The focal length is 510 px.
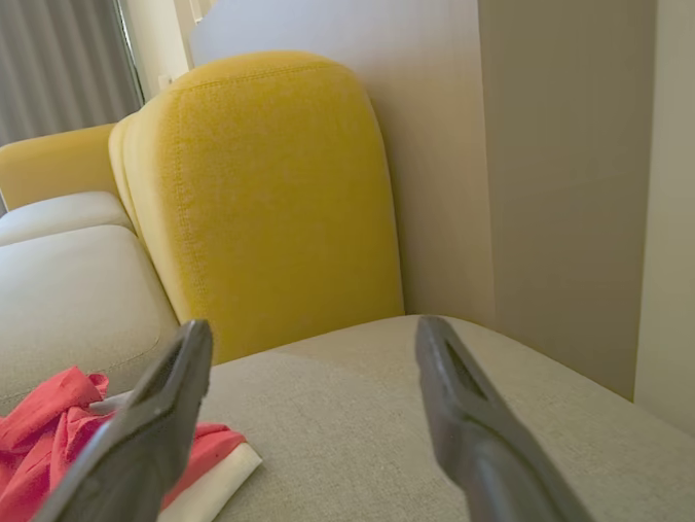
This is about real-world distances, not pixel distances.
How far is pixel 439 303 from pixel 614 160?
275 millimetres

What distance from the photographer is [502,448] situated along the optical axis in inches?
2.98

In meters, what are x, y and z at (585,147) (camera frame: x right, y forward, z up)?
(0.278, 0.625, 0.132)

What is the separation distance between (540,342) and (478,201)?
208 mm

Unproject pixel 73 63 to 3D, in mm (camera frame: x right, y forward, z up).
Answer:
(-1828, 3305, 1320)

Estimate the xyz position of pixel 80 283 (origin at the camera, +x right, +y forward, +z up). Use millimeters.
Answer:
(-507, 924, -42)

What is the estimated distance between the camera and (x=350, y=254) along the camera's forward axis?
0.694 meters

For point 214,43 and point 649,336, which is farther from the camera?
point 214,43

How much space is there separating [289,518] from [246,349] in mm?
383

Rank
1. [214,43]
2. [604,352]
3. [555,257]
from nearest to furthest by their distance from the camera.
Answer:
[555,257]
[604,352]
[214,43]

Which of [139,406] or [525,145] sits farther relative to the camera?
[525,145]

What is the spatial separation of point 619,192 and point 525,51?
23.2 cm

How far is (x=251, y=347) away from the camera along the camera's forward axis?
2.170ft

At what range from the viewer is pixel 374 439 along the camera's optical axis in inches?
14.06

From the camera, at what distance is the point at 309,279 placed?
0.674 meters

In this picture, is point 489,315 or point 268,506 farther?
point 489,315

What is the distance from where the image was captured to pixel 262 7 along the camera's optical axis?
1.051 m

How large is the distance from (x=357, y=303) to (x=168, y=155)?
316mm

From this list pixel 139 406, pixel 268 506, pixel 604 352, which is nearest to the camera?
pixel 139 406

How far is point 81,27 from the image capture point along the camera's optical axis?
329.3 cm

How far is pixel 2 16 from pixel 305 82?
138.05 inches

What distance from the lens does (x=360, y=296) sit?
2.346 ft

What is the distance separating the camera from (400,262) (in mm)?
770
